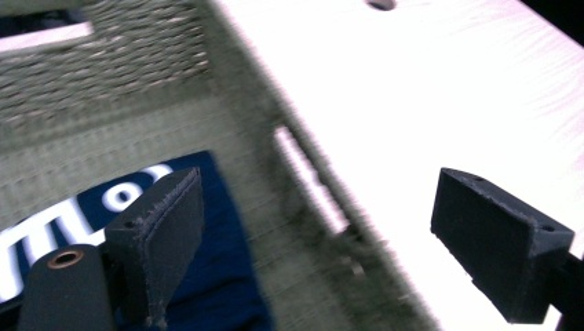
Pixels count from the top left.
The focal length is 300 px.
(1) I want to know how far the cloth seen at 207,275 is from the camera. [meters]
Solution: 0.173m or so.
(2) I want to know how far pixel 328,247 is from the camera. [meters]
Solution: 0.204m or so.
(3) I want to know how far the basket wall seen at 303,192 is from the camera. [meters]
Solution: 0.206m or so.
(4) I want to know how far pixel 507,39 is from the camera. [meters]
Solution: 0.449m or so.
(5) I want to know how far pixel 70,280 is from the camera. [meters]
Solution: 0.055m or so.
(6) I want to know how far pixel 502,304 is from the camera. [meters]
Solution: 0.071m or so.
